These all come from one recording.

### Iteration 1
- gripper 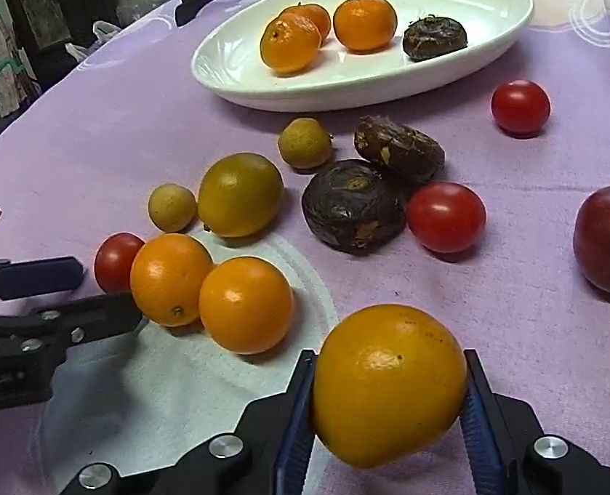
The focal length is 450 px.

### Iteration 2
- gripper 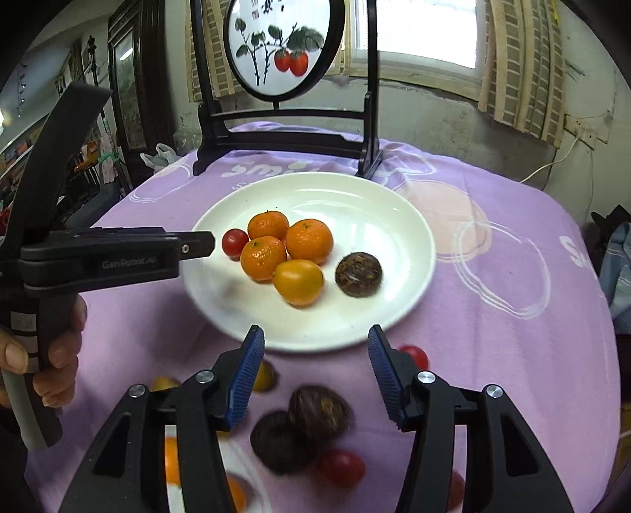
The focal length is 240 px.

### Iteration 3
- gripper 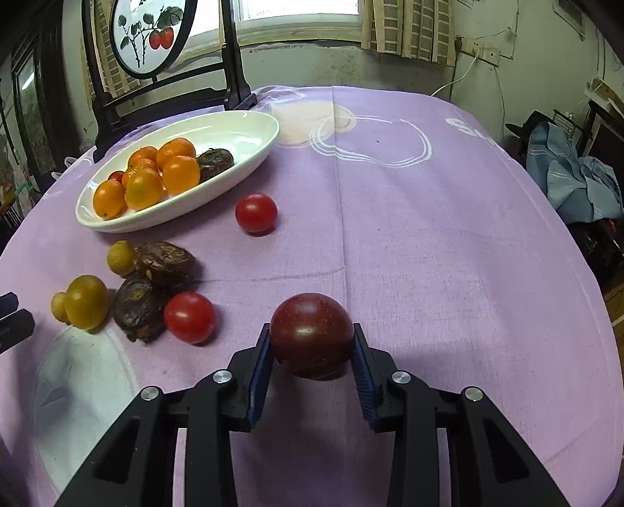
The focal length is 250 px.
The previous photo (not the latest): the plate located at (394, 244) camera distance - 25.1 cm.
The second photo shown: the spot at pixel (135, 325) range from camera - 20.1 cm.
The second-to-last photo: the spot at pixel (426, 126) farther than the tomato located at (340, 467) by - 65.1 cm.
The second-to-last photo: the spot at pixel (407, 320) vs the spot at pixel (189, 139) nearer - The spot at pixel (407, 320).
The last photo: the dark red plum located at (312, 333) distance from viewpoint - 9.4 cm.
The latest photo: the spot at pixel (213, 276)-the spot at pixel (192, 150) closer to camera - The spot at pixel (213, 276).
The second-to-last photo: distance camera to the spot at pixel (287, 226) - 24.6 cm.
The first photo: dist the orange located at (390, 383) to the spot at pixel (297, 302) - 8.9 cm.
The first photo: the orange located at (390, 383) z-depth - 9.1 cm.
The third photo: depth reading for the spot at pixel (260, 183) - 22.3 cm.
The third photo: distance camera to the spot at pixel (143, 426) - 4.4 cm.
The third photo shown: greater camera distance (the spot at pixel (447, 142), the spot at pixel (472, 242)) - The spot at pixel (447, 142).
